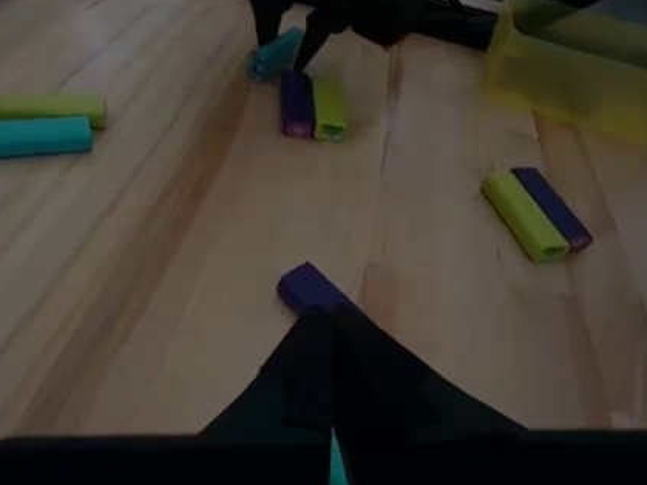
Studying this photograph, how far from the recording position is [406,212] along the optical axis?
0.351m

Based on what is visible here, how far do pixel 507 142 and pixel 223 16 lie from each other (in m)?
0.304

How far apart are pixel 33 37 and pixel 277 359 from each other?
0.451 metres

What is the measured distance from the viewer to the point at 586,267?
352 millimetres

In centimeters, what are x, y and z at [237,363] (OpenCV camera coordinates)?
(-4.3, 5.9, 24.3)

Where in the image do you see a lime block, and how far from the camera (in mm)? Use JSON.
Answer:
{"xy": [45, 108], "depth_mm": 323}

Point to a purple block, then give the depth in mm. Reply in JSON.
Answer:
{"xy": [317, 286], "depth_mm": 271}

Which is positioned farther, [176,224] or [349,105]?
[349,105]

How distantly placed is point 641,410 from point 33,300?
324 mm

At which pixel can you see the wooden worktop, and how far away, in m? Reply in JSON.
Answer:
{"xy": [96, 267], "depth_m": 0.261}

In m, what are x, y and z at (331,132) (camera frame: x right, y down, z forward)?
(0.005, -0.085, 0.387)

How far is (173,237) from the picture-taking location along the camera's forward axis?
0.949ft

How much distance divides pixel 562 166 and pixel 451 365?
250 millimetres

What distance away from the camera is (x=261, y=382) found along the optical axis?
0.228ft

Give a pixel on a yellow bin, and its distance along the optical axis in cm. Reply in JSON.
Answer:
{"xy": [598, 65], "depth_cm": 45.1}

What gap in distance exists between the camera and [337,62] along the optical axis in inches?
19.07

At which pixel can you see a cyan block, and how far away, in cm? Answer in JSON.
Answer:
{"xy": [27, 141], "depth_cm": 30.2}

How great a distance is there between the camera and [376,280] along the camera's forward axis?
302mm

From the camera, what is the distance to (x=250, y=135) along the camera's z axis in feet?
1.226

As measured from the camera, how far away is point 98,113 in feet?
1.088

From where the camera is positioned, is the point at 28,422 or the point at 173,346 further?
the point at 173,346

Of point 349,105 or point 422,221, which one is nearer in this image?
point 422,221
